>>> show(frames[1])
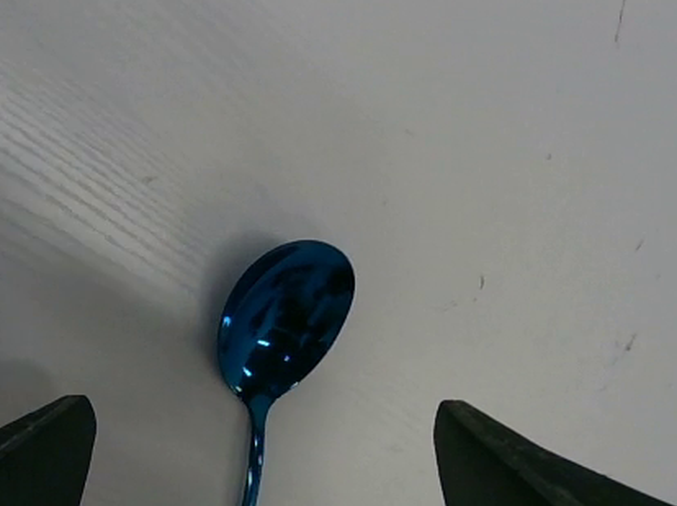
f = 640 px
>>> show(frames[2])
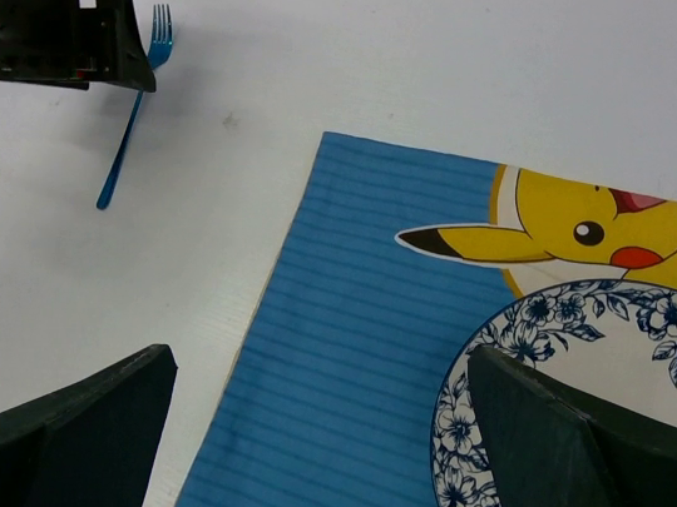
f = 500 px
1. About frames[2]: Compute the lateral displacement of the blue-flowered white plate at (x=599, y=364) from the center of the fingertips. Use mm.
174 millimeters right
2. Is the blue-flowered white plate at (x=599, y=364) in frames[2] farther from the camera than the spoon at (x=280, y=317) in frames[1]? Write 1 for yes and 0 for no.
1
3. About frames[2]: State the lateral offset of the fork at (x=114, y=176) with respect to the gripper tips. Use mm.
184 millimeters left
